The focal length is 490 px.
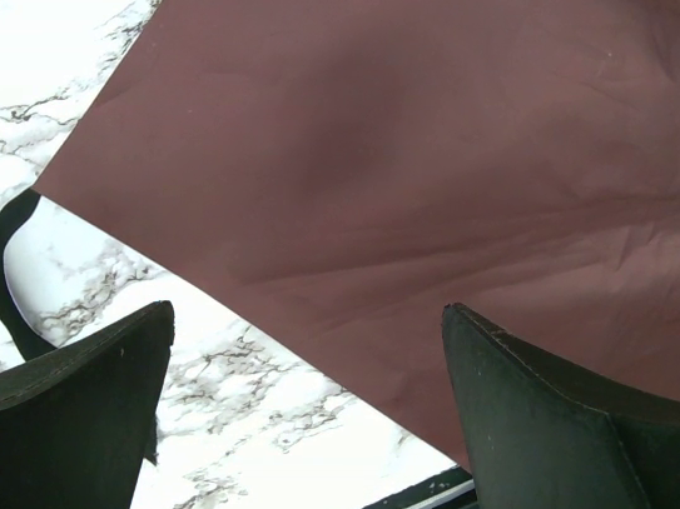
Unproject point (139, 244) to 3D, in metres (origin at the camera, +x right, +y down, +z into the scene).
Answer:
(-0.108, -0.005, 0.260)

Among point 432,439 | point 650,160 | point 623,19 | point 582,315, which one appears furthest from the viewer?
point 432,439

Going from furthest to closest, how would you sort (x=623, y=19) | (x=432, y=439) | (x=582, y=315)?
1. (x=432, y=439)
2. (x=582, y=315)
3. (x=623, y=19)

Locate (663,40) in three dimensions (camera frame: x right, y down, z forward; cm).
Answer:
(16.1, -10.7, 24.6)

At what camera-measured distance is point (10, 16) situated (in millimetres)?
227

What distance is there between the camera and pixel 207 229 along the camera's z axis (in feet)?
0.866

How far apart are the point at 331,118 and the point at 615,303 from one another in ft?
0.658

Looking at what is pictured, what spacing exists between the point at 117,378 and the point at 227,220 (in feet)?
0.532

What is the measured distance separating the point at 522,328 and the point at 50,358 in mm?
263

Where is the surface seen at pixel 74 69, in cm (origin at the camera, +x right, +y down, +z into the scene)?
(-13.1, -9.2, 23.6)

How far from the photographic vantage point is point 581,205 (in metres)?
0.273

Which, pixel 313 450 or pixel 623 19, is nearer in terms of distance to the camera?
pixel 623 19

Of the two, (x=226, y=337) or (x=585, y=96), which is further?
(x=226, y=337)

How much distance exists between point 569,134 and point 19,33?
281 millimetres

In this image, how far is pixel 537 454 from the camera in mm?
85

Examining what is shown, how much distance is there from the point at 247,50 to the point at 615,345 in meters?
0.273

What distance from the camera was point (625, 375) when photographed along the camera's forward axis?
310 mm

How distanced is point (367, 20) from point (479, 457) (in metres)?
0.201

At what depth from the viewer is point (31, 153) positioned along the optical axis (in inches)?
9.82

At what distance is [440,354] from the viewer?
301 mm

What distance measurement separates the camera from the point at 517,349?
4.12 inches

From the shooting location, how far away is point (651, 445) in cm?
5.6

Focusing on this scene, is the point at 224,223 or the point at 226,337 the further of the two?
the point at 226,337
